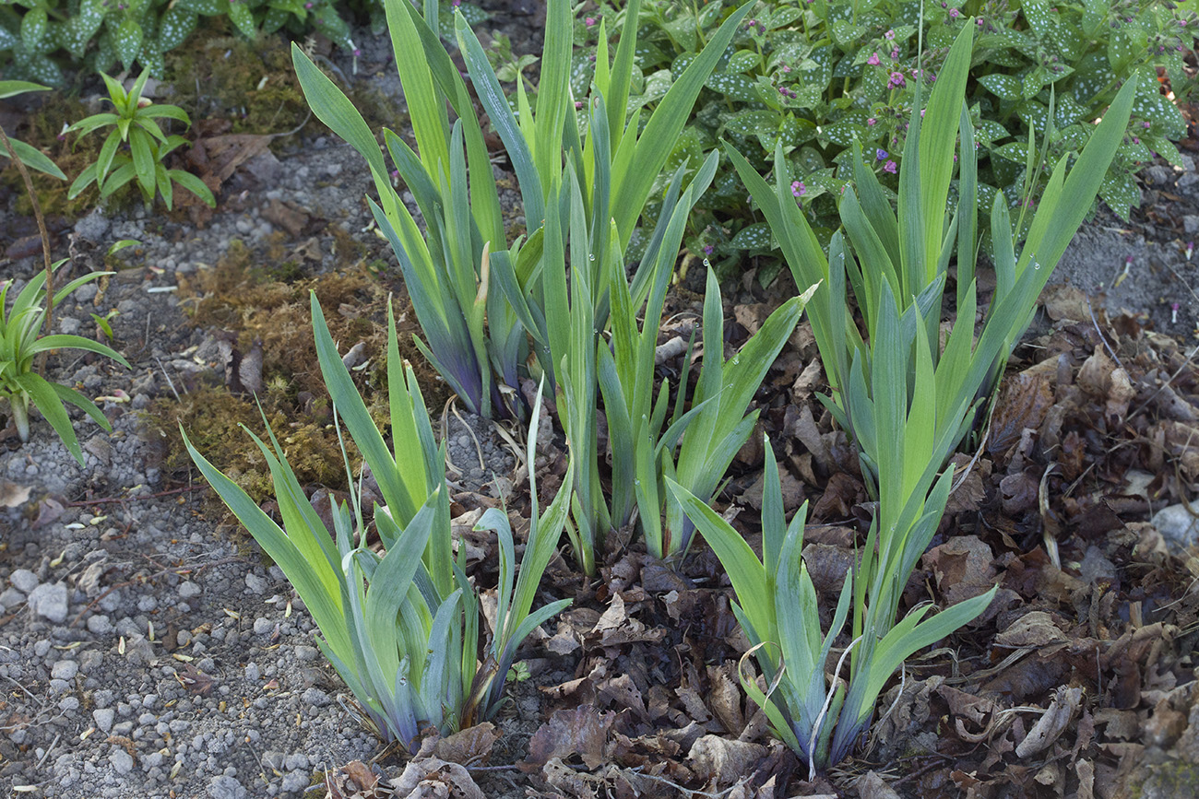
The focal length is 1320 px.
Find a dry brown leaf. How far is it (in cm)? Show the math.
Position in the image: (463, 746)
Opposite edges: (416, 754), (500, 737)
Span in the image = √((500 − 416)² + (754 − 737)²) = 86 px
True span ≈ 5.5 cm
Depth = focal length × true span / span in the image = 1320 × 5.5 / 86 = 84.4 cm
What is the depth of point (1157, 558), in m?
0.933
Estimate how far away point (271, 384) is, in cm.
110.9
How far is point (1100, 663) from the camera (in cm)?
85.7
